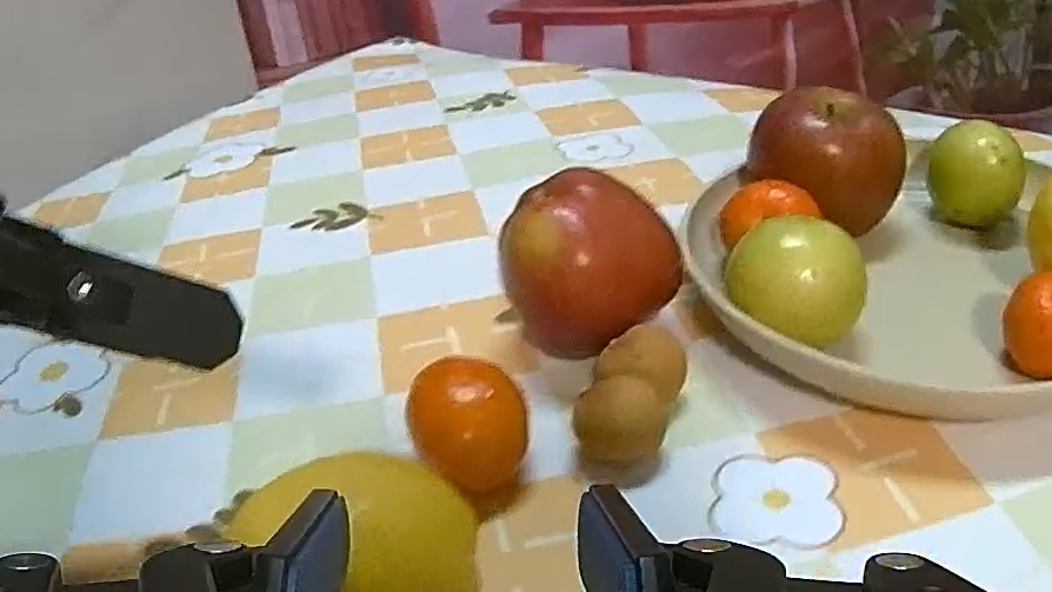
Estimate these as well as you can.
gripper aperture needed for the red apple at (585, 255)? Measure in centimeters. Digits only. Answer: 5.7
